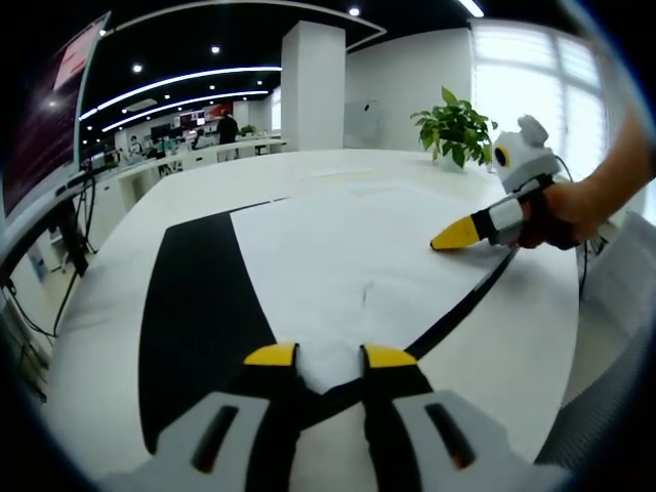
**Question:** If you measured straight from the potted plant at column 456, row 124 to point column 300, row 148 with a ruler, what would you get?
**Answer:** 228 cm.

**Question:** Please tell me the depth of the potted plant at column 456, row 124 as seen from the camera.
**Answer:** 66 cm.

**Question:** point column 163, row 140 or point column 194, row 218 nearer to camera
**Answer:** Point column 194, row 218.

**Question:** Please report the distance between the lens and point column 340, row 367.
**Answer:** 11 cm.

**Question:** Which one is closer up, point column 300, row 148 or point column 201, row 393?
**Answer:** Point column 201, row 393.

**Question:** Depth estimate for point column 263, row 98, please.
**Answer:** 561 cm.

**Question:** What is the depth value of point column 433, row 105?
**Answer:** 212 cm.

